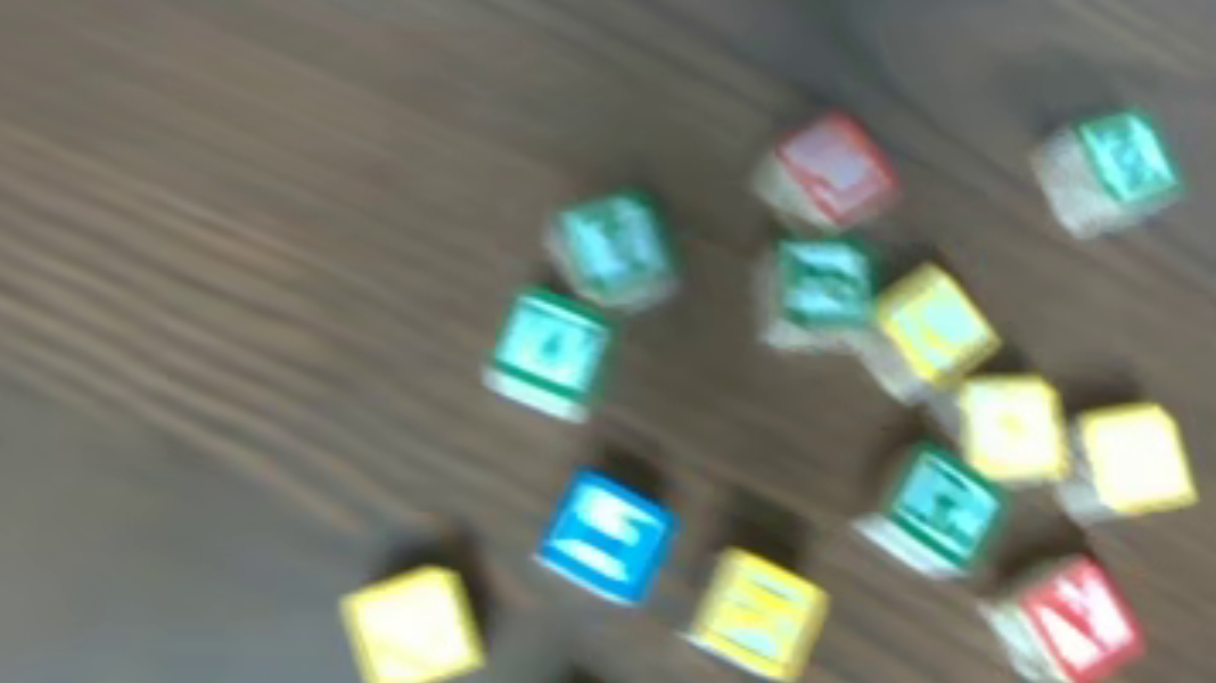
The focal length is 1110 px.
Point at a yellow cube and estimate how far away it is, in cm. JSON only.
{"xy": [411, 623], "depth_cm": 32.5}
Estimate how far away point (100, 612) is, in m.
0.34
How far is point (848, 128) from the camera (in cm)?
37.6
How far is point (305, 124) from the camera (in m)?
0.39
